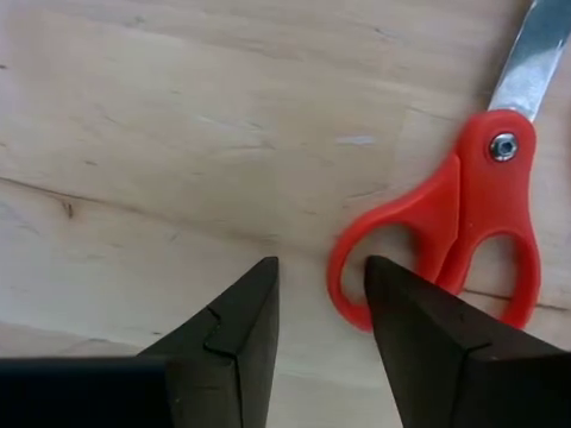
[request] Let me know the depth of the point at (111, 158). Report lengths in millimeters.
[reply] about 111 mm
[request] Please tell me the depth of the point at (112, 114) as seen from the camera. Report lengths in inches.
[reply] about 4.2 in
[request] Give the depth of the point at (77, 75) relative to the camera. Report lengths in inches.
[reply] about 4.1 in
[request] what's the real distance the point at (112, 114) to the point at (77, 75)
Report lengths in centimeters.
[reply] about 1.3 cm
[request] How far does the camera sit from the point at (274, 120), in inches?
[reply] about 4.1 in
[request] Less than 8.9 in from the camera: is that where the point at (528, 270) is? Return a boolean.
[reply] true
